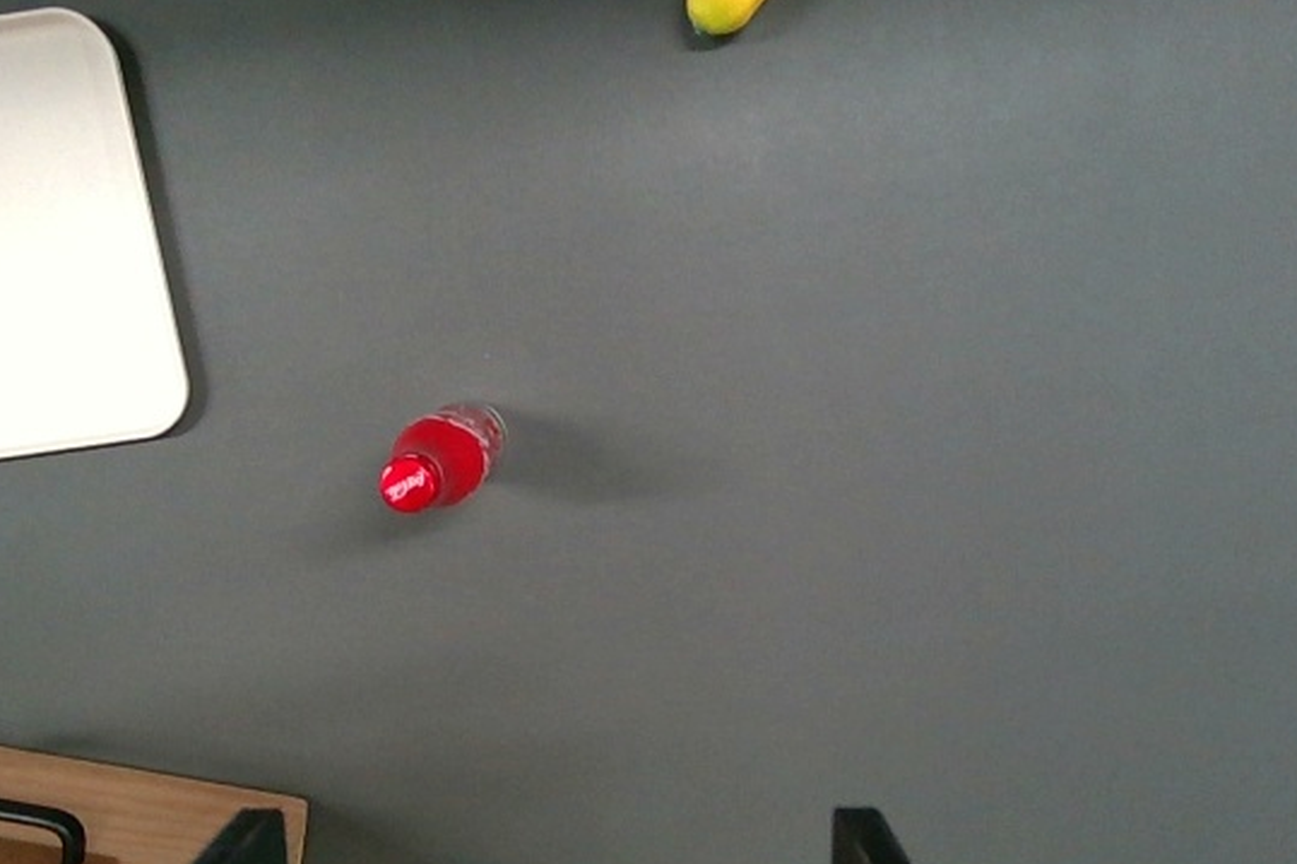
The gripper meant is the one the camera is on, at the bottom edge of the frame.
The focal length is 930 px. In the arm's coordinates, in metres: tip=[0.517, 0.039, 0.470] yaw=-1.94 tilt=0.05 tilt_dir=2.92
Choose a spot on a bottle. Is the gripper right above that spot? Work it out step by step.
Bottle: at (443, 456)
Where the gripper would land: (591, 462)
Offset right in the image ≈ -0.072 m
Offset up in the image ≈ 0.025 m
Image right, in the arm's axes = (cos(yaw), sin(yaw)) = (cos(-1.94), sin(-1.94)) = (-0.361, -0.933)
Image up, in the arm's axes = (-sin(yaw), cos(yaw)) = (0.933, -0.361)
Move = offset right × image right + offset up × image up = -0.072 × (-0.361, -0.933) + 0.025 × (0.933, -0.361) = (0.049, 0.058) m
Target = tip + move = (0.517, 0.039) + (0.049, 0.058) = (0.566, 0.097) m
Distance to move = √(0.049² + 0.058²) = 0.076 m
Lined up (within 0.02 m)? 0.076 ≥ 0.02, so no
